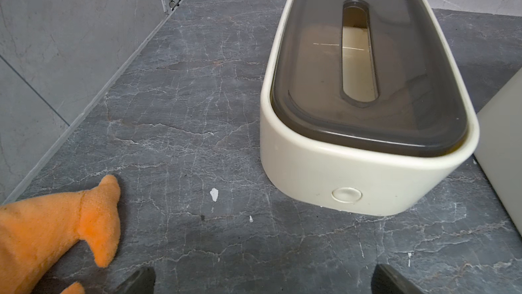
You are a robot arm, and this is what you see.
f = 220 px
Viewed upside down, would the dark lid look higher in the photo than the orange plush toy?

no

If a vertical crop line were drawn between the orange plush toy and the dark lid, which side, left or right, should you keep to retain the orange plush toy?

left

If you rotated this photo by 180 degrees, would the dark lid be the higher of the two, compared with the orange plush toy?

no

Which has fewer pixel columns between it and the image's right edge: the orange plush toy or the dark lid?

the dark lid

